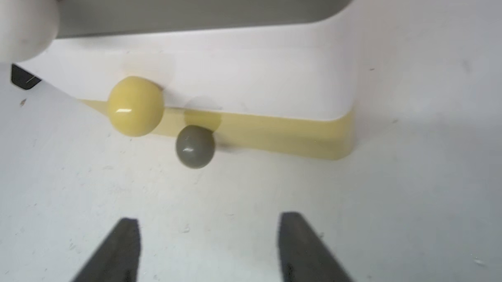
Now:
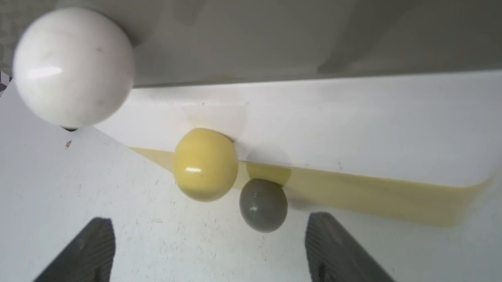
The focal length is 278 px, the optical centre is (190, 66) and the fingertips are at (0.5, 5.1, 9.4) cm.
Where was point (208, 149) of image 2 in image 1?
[137, 93]
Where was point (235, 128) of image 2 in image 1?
[162, 77]
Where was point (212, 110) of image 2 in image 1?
[136, 59]
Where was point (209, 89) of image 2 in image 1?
[129, 39]
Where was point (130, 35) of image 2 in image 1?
out of view
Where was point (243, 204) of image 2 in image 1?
[178, 146]
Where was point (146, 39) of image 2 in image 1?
out of view
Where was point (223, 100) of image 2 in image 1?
[143, 49]
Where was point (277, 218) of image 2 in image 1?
[205, 156]
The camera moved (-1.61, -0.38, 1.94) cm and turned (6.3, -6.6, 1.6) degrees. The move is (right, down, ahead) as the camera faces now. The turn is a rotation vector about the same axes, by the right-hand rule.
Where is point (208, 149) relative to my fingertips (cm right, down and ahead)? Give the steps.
Match in image 1: (137, 93)
Lens distortion: small
Without the rotation = (137, 93) rotated by (-6.3, 6.6, -1.6) degrees = (170, 125)
Shift in x = 170 - 208 = -38 px
Pixels from centre = 170 - 190 = -20 px
Depth = (focal length * move right - pixels from centre * move ahead) / shift = (278 * (-1.61) - (-20) * 1.94) / (-38) = (-447.58 - (-38.8)) / (-38) = -408.78 / (-38) = 10.8 cm
Right of the camera ~ 0.7 cm
Down from the camera ~ 3.0 cm
Offset = (right, down, depth) - fingertips = (0.7, 3.0, 10.8) - (0.5, 5.1, 9.4) = (0.2, -2.1, 1.4) cm
Between the fingers? no
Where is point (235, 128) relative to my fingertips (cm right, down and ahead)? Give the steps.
Match in image 1: (162, 77)
Lens distortion: small
Without the rotation = (162, 77) rotated by (-6.3, 6.6, -1.6) degrees = (195, 108)
Shift in x = 195 - 235 = -40 px
Pixels from centre = 195 - 190 = 5 px
Depth = (focal length * move right - pixels from centre * move ahead) / shift = (278 * (-1.61) - 5 * 1.94) / (-40) = (-447.58 - 9.7) / (-40) = -457.28 / (-40) = 11.4 cm
Right of the camera = (x - centre x) * depth / focal length = (235 - 190) * 11.4 / 278 = 1.8 cm
Down from the camera = (y - centre y) * depth / focal length = (128 - 66) * 11.4 / 278 = 2.5 cm
Offset = (right, down, depth) - fingertips = (1.8, 2.5, 11.4) - (0.5, 5.1, 9.4) = (1.3, -2.6, 2.0) cm
Between the fingers? no
